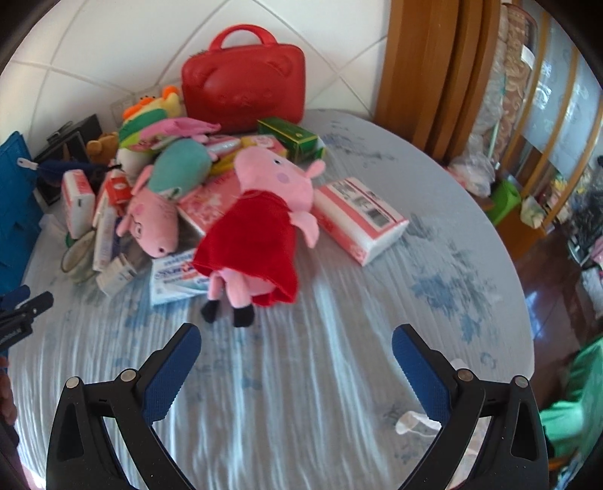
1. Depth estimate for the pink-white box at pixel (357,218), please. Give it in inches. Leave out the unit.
11.2
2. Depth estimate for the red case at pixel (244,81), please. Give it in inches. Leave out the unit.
15.5
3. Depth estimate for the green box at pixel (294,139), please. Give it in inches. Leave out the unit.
16.1
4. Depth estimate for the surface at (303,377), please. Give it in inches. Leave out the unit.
8.7
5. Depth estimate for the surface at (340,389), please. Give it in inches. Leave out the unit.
8.4
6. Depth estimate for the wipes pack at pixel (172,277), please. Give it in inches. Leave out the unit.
10.5
